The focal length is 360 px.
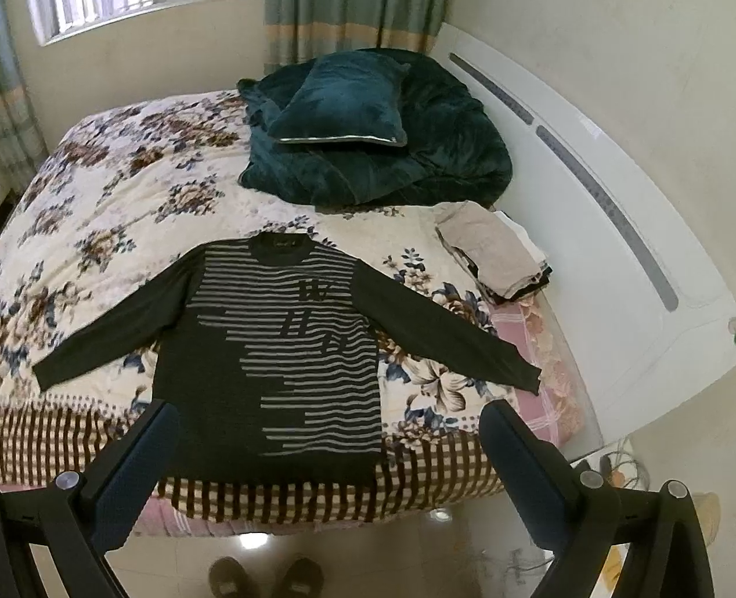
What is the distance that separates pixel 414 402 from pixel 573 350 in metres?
0.505

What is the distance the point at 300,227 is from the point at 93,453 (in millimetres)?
755

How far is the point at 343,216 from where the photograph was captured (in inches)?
39.10

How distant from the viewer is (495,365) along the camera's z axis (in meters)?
0.791

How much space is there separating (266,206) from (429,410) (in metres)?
0.704

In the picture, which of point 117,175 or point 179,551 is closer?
point 179,551

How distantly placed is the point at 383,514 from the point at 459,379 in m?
0.332

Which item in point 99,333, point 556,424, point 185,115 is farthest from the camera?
point 185,115

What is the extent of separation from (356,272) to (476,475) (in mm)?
544

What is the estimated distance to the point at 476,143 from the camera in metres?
1.004

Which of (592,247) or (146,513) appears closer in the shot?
(146,513)

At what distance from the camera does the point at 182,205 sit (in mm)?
936

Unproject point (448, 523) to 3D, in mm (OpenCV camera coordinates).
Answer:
(279, 725, 974)

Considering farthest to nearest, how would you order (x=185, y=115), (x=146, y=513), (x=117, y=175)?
(x=185, y=115), (x=117, y=175), (x=146, y=513)

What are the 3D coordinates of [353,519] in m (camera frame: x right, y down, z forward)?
(-0.018, 0.423, 0.594)

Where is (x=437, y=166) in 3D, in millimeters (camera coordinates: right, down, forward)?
(212, -392, 1002)

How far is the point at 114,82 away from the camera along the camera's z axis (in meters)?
1.288

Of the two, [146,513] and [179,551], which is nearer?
[146,513]

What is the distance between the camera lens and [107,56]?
1.152 metres

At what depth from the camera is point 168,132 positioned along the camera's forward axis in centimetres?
114.2

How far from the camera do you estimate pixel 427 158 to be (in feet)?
3.209

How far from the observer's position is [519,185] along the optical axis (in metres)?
1.054

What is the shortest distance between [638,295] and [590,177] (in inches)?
13.28
